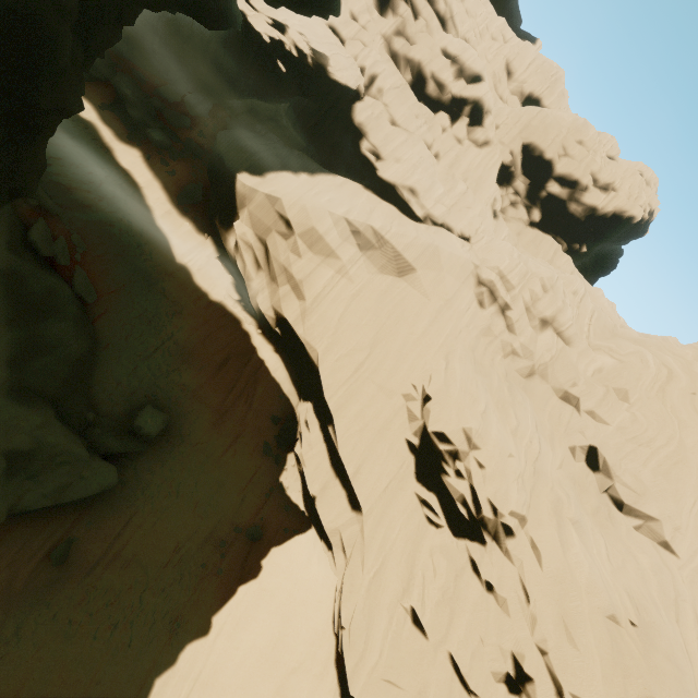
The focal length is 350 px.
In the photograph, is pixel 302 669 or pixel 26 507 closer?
pixel 26 507

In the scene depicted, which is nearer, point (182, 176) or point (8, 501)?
point (8, 501)

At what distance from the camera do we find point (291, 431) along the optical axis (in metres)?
19.7

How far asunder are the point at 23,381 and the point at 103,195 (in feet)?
40.5

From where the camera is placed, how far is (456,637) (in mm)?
14242

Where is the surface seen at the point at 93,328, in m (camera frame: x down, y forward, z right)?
(-0.88, 15.16, -11.11)

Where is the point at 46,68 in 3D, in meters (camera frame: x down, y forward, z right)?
(-6.66, 8.28, -7.18)

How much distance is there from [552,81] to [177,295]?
143 ft

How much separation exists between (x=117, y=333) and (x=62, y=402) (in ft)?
14.3

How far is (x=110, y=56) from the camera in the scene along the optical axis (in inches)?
958

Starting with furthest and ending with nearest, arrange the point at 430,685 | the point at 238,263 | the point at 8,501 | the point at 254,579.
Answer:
the point at 238,263
the point at 254,579
the point at 430,685
the point at 8,501

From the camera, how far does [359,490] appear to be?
16719mm

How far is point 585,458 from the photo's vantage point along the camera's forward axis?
1903 centimetres

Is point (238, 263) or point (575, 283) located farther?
point (575, 283)

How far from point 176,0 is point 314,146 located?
20844 millimetres

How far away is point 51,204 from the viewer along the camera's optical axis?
1379cm

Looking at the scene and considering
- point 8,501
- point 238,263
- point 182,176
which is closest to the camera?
point 8,501

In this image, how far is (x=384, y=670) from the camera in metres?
13.6

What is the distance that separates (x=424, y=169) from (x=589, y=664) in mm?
26095

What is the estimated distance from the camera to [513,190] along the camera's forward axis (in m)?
30.0

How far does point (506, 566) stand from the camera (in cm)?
1542

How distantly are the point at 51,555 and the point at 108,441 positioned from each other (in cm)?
391

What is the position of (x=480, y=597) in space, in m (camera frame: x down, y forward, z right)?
(10.67, 15.01, 5.65)
